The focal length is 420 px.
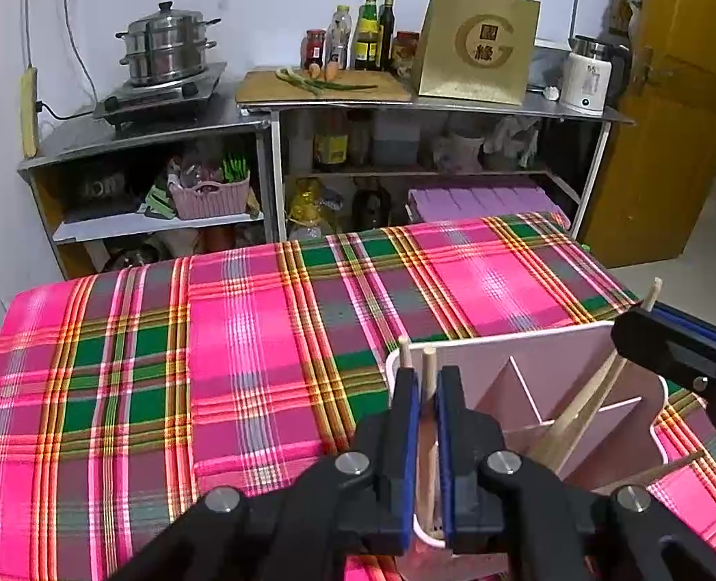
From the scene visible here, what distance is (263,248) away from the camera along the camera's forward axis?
0.50 meters

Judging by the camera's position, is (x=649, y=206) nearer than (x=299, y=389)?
No

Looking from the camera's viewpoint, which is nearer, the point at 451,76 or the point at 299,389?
the point at 299,389

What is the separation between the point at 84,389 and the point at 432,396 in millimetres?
362

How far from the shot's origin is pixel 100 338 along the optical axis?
1.243 ft

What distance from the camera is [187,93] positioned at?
871 mm

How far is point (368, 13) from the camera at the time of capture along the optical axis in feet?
3.71

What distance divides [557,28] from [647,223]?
0.91 m

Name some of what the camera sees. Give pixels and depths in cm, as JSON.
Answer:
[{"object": "holder", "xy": [568, 355], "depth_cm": 22.4}]

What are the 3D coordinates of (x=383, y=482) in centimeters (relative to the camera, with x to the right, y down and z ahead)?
(0.4, 3.8, 7.7)

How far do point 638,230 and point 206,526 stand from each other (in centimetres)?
187.8

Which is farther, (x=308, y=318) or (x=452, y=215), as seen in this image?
(x=452, y=215)

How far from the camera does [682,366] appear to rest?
0.10m

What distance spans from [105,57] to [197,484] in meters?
1.43

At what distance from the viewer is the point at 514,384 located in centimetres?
21.6

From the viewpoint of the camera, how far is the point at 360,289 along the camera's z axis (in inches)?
17.58

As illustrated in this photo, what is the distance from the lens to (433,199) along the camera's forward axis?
1.34 meters

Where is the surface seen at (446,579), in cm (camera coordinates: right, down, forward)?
(4.6, 17.9, 21.0)
